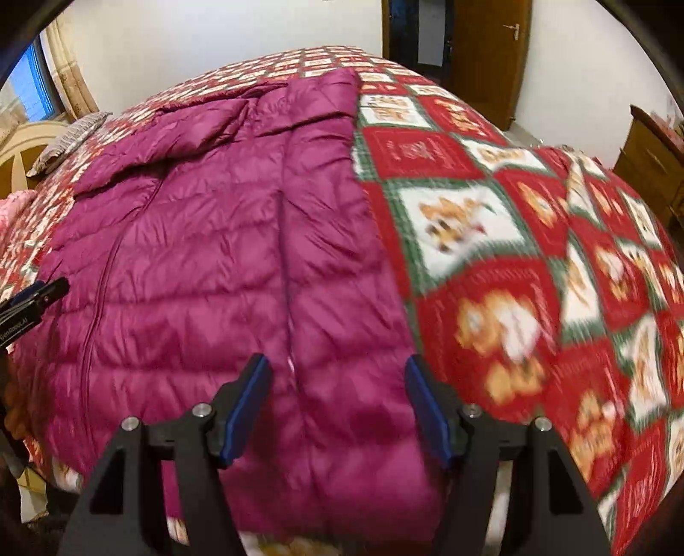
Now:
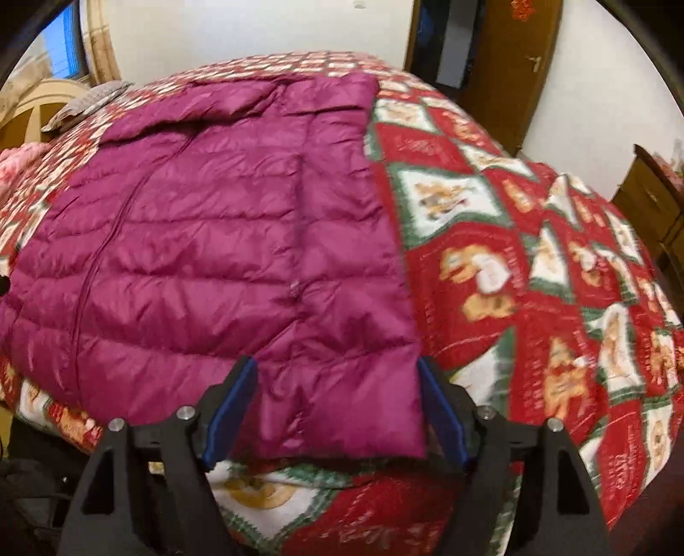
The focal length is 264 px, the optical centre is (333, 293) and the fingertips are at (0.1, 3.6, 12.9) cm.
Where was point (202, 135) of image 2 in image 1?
[171, 176]
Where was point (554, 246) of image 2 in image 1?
[582, 264]
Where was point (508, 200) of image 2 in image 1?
[528, 211]
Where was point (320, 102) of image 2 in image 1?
[297, 114]
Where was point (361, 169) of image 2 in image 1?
[353, 200]
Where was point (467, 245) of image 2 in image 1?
[489, 294]
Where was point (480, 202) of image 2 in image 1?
[498, 221]
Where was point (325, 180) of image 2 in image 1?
[312, 223]
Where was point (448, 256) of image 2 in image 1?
[467, 312]
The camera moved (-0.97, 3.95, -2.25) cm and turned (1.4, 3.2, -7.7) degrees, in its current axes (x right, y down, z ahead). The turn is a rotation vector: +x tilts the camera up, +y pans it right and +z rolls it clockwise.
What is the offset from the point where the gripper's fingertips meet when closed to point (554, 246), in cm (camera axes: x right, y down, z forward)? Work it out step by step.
Match in image 1: (582, 264)
Lens distortion: too large to triangulate
Estimated depth ≈ 13.4 cm
Right of the camera ≈ 15.5 cm
Down from the camera ≈ -3.3 cm
Offset = (right, down, depth) − fingertips = (15.5, -3.3, 13.4) − (0.1, 3.6, 12.9) = (15.4, -6.9, 0.5) cm
Would the fingertips close on that exact spot? no
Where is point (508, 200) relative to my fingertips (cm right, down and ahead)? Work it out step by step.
Match in image 1: (528, 211)
Lens distortion: too large to triangulate
Estimated depth ≈ 16.2 cm
Right of the camera ≈ 13.5 cm
Down from the camera ≈ -7.2 cm
Offset = (right, down, depth) − fingertips = (13.5, -7.2, 16.2) − (0.1, 3.6, 12.9) = (13.4, -10.8, 3.3) cm
Would the fingertips close on that exact spot? no
